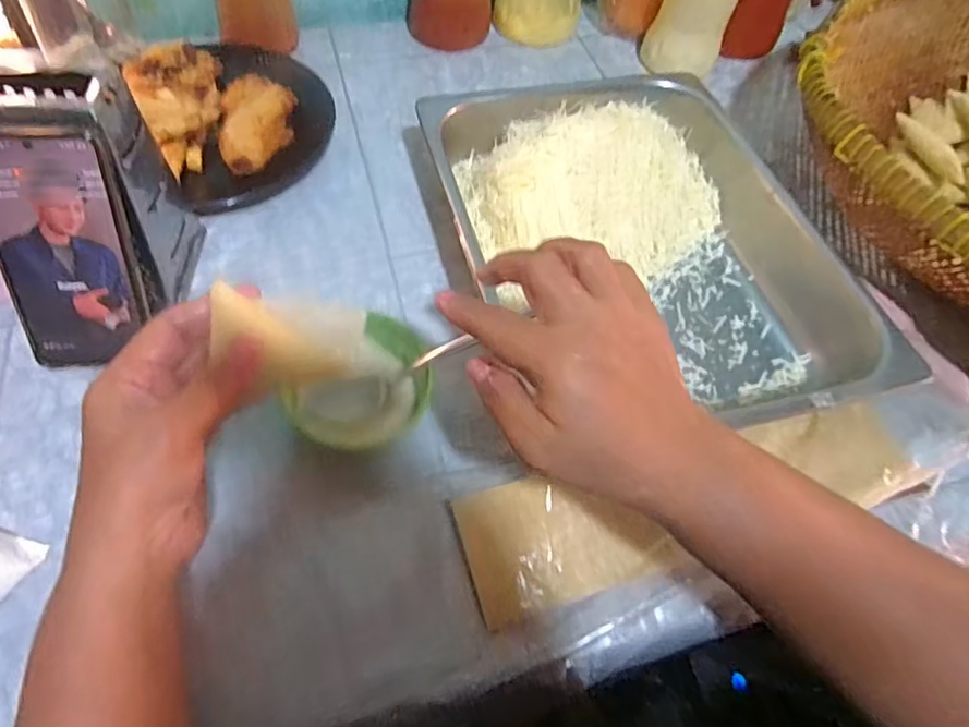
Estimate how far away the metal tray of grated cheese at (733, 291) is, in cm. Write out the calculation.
Opposite edges: (416, 105), (925, 374)
Actual span ≈ 44.4 cm
Span in the image = √((925 - 416)² + (374 - 105)²) = 576 px
Focal length ≈ 630 px
Depth = focal length · actual span / span in the image = 630 · 44.4 / 576 = 48.6 cm
